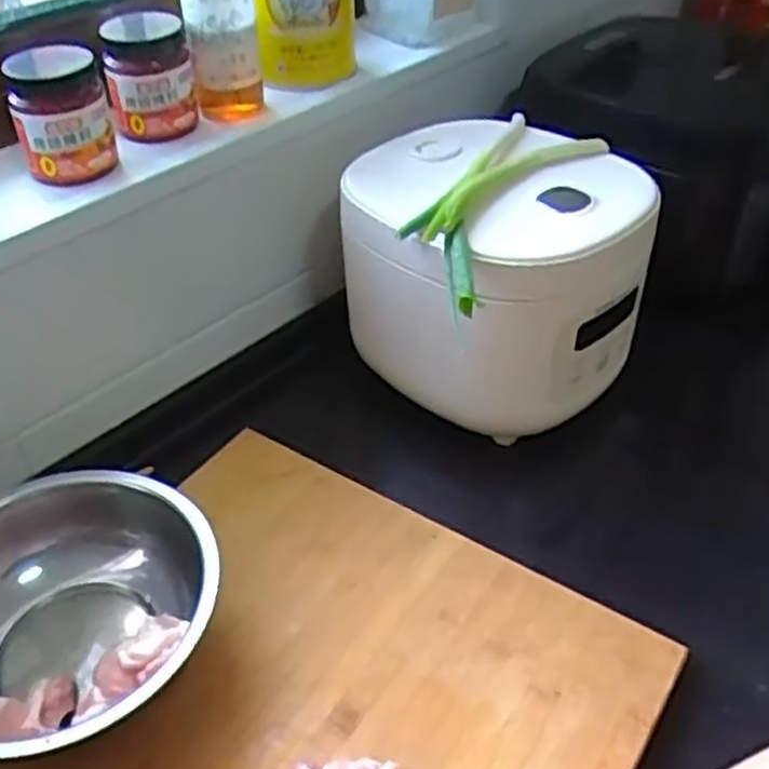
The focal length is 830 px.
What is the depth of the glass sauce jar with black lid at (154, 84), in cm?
68.0
